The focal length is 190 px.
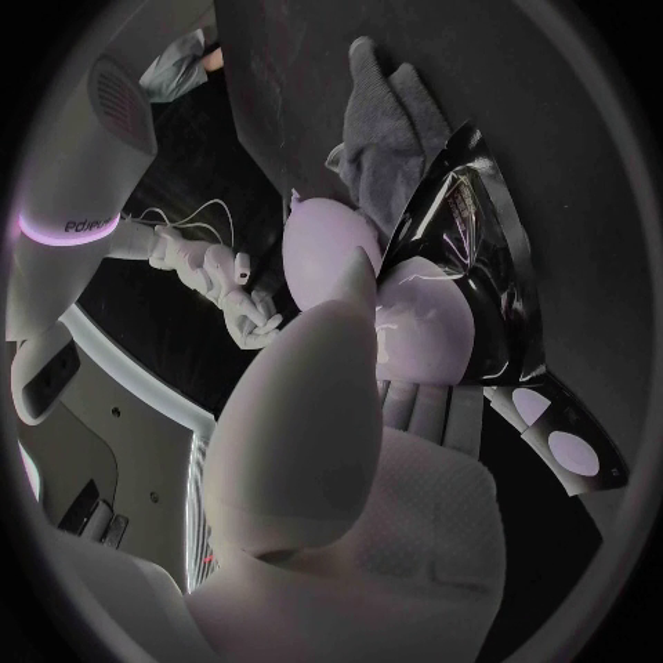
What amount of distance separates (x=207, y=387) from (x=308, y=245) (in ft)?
5.85

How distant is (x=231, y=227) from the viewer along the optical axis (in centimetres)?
110.9

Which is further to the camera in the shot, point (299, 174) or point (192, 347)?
point (192, 347)

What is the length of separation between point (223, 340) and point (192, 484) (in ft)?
3.29

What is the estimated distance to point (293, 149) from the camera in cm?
29.6

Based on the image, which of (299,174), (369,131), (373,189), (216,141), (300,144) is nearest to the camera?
(369,131)

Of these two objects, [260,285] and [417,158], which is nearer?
[417,158]

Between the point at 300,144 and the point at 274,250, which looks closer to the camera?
the point at 300,144

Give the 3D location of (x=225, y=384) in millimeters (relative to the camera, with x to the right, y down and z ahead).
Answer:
(-1003, 392, 1565)

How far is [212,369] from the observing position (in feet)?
4.76

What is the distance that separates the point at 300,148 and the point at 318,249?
18.4 centimetres

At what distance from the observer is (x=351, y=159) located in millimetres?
148

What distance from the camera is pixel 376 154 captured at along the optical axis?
12.7cm

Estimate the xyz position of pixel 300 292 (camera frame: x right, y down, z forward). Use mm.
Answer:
(-48, -48, 274)

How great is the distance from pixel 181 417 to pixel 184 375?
1.045 feet

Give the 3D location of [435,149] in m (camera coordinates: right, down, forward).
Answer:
(0.069, -0.098, 0.092)

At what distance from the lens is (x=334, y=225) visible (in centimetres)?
23.9

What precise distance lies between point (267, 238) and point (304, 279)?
1.16 meters

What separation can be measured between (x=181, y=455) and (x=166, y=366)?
0.63 meters

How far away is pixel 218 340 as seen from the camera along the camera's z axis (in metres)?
1.37

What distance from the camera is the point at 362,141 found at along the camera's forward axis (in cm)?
11.7

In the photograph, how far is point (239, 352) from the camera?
4.856 ft

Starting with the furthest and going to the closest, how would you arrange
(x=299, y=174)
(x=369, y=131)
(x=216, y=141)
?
(x=216, y=141) → (x=299, y=174) → (x=369, y=131)
